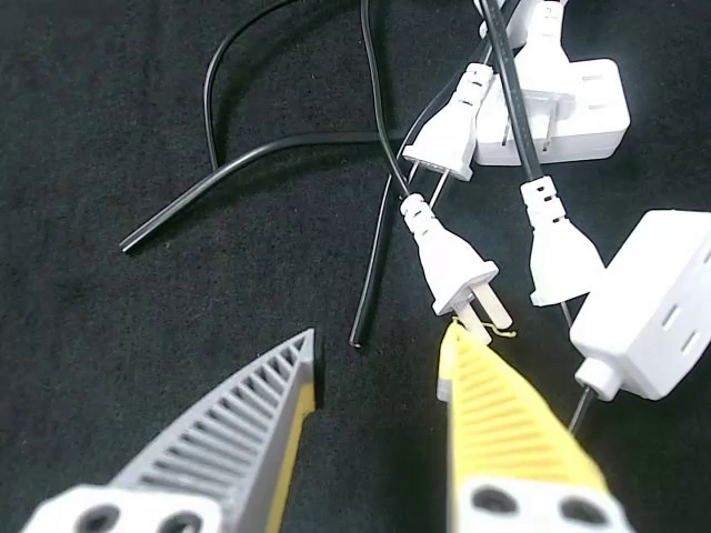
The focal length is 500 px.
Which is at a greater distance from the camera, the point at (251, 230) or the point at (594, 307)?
the point at (251, 230)

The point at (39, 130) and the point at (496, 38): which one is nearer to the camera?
the point at (496, 38)

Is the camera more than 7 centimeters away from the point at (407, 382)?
yes

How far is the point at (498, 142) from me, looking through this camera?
16.7 centimeters

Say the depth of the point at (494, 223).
17.5 centimeters

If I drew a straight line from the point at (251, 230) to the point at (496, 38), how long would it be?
10.2 centimeters

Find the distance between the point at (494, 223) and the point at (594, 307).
4.5 centimeters

